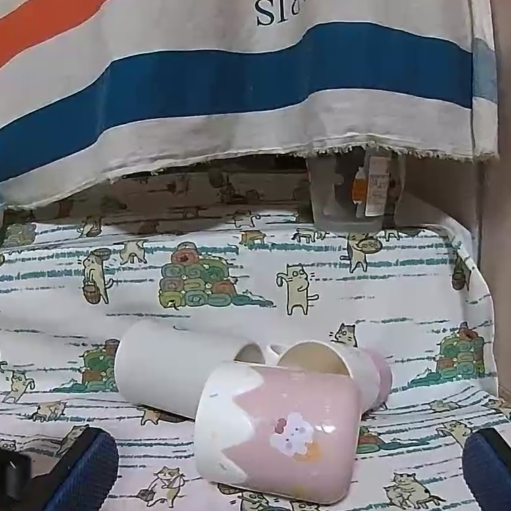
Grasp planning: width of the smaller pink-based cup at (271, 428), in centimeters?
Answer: ~9.2 cm
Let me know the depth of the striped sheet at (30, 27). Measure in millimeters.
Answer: ~309 mm
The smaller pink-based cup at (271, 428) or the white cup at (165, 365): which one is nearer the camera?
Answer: The smaller pink-based cup
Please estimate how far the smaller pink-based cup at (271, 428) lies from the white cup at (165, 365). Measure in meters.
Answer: ~0.139 m
